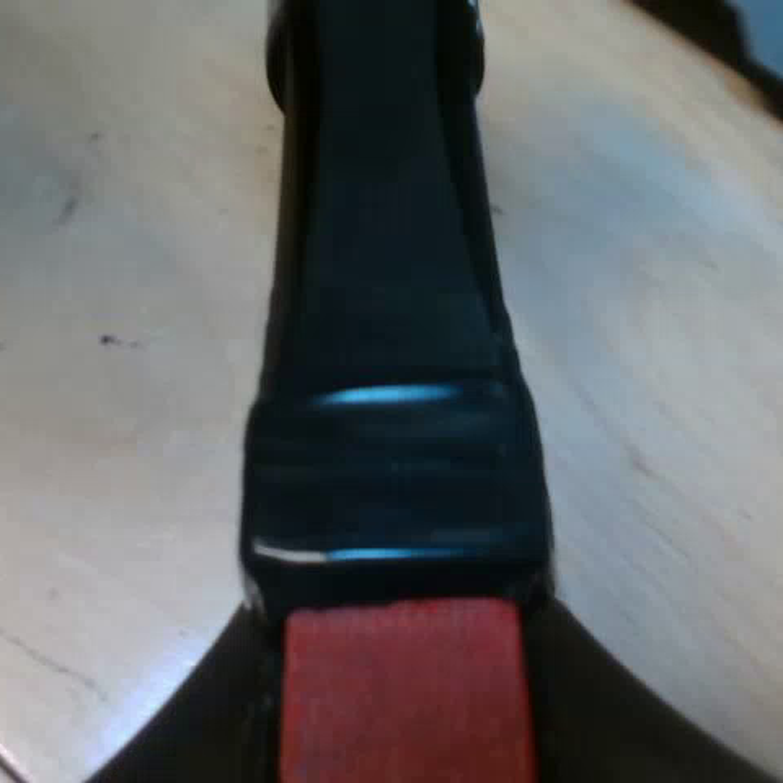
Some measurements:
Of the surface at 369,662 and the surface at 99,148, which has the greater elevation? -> The surface at 369,662
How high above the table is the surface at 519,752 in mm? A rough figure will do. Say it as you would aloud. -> One hundred forty-nine millimetres
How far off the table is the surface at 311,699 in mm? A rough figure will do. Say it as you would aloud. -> One hundred forty-seven millimetres
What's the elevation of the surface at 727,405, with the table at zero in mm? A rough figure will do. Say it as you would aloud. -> Zero millimetres
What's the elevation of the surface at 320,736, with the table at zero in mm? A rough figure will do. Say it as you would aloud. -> One hundred forty-seven millimetres
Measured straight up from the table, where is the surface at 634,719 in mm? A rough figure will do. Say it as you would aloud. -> One hundred fifty-three millimetres
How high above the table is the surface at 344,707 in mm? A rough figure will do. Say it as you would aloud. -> One hundred forty-seven millimetres
